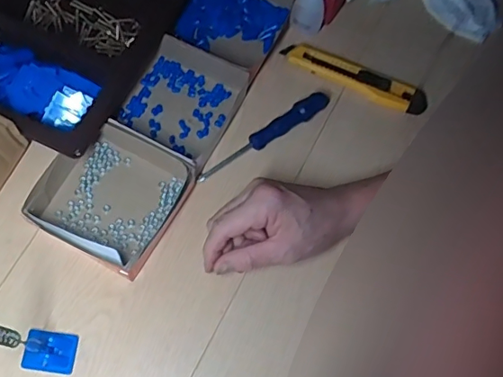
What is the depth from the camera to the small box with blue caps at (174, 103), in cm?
51.9
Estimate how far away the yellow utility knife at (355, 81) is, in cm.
54.4
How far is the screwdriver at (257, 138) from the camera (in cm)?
51.1
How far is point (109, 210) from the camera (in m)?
0.468
